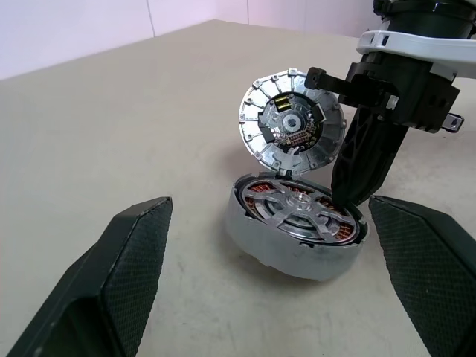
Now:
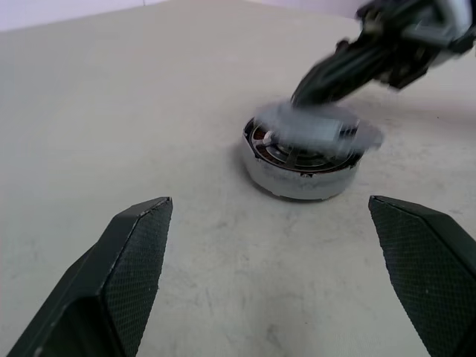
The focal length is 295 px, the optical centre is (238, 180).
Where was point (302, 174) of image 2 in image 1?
moved
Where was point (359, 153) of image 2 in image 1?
moved
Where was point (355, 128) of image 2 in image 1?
moved
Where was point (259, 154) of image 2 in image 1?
moved
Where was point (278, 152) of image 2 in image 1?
moved
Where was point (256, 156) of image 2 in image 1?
moved
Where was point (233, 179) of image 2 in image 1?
hidden
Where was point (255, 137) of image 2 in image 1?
moved
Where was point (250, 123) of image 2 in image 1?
moved
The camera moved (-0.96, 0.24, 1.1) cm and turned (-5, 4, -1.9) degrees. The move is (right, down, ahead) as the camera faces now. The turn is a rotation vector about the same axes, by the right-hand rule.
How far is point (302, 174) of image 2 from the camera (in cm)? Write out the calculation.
Same point in image 1: it moved, so can't triangulate
Estimated depth ≈ 19.3 cm
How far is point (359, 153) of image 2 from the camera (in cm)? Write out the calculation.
Same point in image 1: it moved, so can't triangulate
Estimated depth ≈ 20.0 cm
